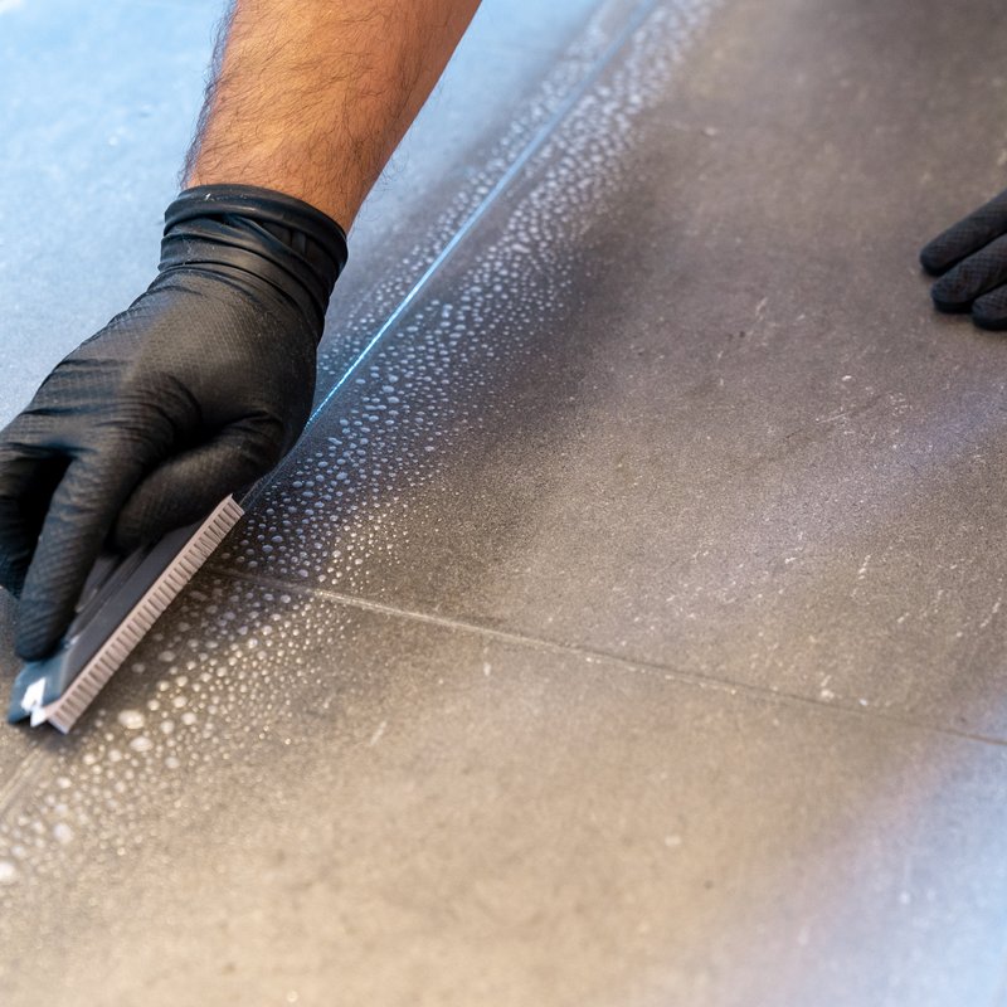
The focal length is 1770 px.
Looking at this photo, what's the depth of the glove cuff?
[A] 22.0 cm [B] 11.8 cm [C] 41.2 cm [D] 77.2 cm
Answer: D
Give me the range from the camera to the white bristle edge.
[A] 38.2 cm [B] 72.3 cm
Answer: B
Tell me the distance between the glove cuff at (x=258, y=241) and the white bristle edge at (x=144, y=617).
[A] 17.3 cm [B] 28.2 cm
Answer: A
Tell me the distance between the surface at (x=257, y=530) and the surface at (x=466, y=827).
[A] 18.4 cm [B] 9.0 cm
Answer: A
